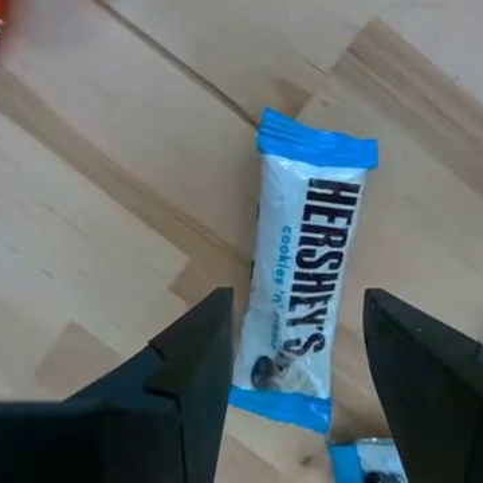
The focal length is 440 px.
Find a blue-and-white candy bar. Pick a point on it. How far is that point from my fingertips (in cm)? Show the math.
Where the fingertips would meet: at (312, 314), depth ≈ 10.9 cm
Blue-and-white candy bar: at (309, 254), depth ≈ 11.9 cm
Ahead = object depth - fingertip depth = 11.9 - 10.9 = 1.0 cm
Right of the fingertips ≈ 0.0 cm
Down from the fingertips ≈ -1.5 cm
Total distance = sqrt(ahead^2 + right^2 + down^2) = sqrt(1.0^2 + 0.0^2 + (-1.5)^2) = 1.8 cm
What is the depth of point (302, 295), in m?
0.122
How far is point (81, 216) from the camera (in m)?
0.139
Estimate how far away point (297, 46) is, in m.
0.122
